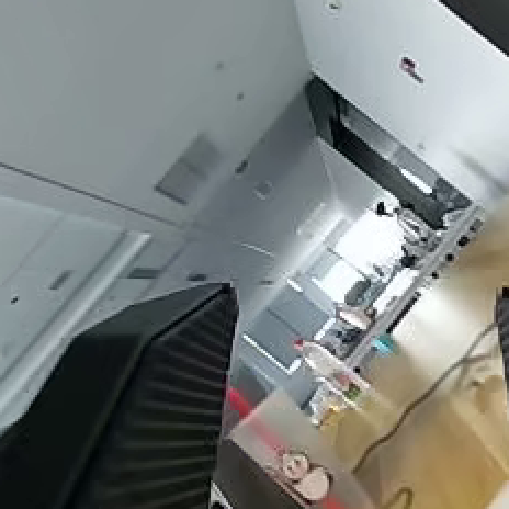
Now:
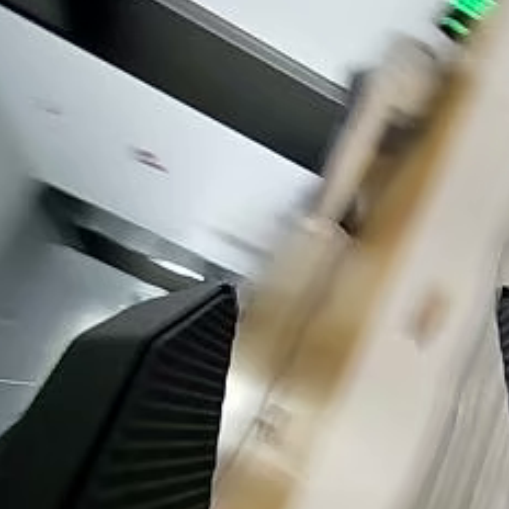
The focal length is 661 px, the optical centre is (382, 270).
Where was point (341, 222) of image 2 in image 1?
out of view
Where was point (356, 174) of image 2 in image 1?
out of view
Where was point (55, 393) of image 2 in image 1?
on the gripper
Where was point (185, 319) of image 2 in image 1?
on the gripper
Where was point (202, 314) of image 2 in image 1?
on the gripper
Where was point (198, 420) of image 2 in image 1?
on the gripper
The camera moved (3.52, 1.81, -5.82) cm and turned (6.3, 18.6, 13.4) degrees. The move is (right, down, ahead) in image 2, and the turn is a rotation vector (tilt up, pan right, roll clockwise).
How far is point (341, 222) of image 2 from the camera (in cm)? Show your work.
Same point in image 1: out of view, so can't triangulate
Depth by eye ~ 87.9 cm
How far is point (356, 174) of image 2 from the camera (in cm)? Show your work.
Same point in image 1: out of view, so can't triangulate
Depth by eye ~ 81.6 cm
